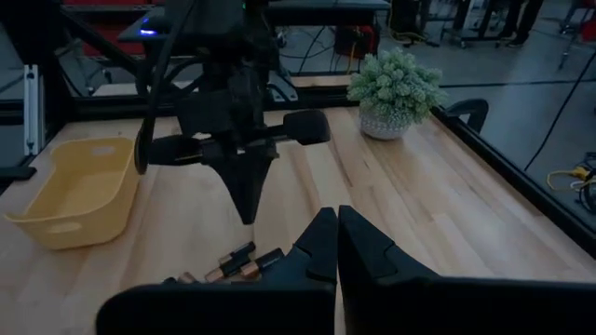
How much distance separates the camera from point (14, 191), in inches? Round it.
16
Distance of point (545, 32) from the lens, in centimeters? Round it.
469
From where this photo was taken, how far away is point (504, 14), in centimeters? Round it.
388
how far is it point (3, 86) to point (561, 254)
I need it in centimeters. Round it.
361
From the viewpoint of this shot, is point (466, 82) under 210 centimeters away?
no
